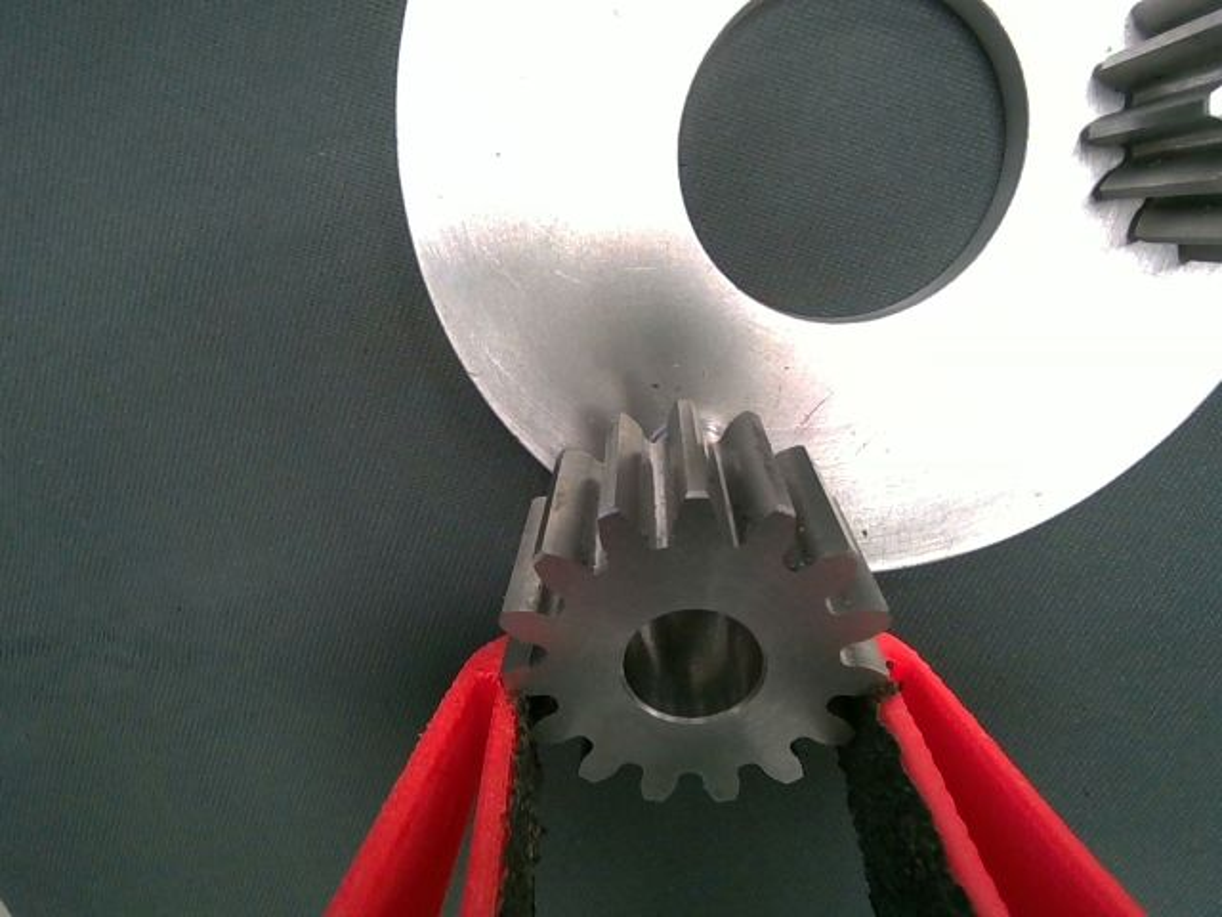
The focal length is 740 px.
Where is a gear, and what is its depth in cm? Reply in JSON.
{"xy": [694, 602], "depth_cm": 7.5}
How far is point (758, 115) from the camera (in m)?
0.11
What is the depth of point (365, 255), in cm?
12.4
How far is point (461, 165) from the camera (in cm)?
11.3
